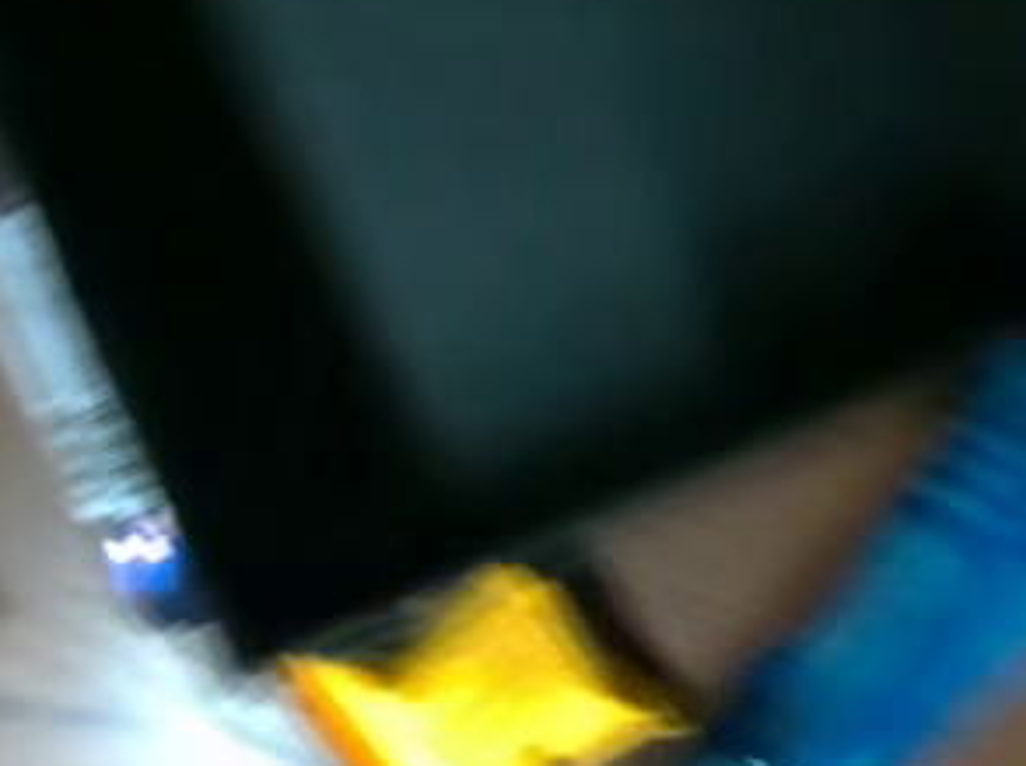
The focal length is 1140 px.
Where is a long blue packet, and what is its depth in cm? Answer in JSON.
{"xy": [996, 568], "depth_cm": 23.5}
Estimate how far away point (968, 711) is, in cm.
23.8
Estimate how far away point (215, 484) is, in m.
0.22
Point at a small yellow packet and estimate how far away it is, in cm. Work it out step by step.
Location: (495, 715)
Opposite edges: (345, 761), (591, 643)
Size in the image = sqrt((591 - 345)^2 + (761 - 643)^2) = 273 px
Real size ≈ 6.3 cm
Distance = focal length * real size / size in the image = 1140 * 6.3 / 273 = 26.3 cm
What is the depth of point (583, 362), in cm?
27.0
